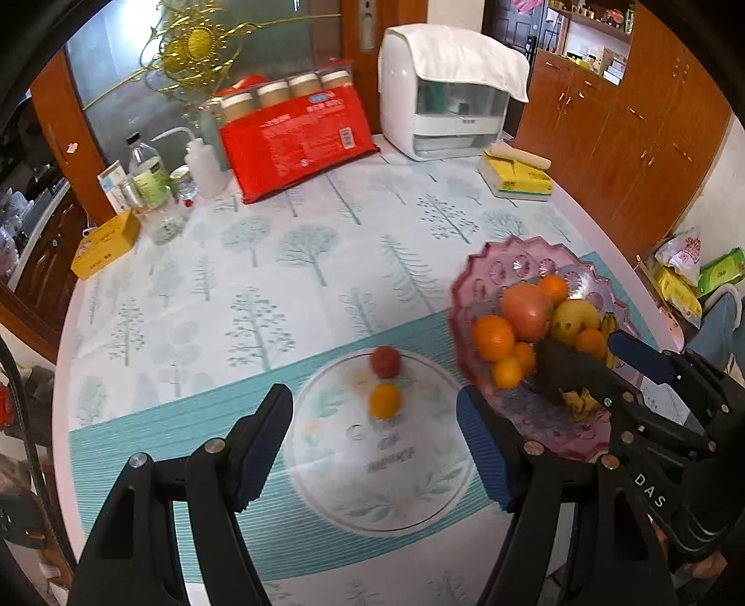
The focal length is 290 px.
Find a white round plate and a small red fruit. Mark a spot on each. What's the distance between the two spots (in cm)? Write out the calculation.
White round plate: at (410, 485), depth ~ 25.0 cm
Small red fruit: at (385, 361), depth ~ 28.9 cm
Gap across the image ~ 12.5 cm
Depth gap = 28.9 - 25.0 = 3.9 cm
Distance = sqrt(gap across the image**2 + depth gap**2) = sqrt(12.5**2 + 3.9**2) = 13.1 cm
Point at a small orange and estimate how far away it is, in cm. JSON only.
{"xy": [384, 401], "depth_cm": 27.0}
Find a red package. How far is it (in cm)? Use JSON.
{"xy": [298, 140], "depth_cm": 42.5}
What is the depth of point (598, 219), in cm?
138.5
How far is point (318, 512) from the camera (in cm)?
23.4
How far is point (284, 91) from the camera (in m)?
0.37
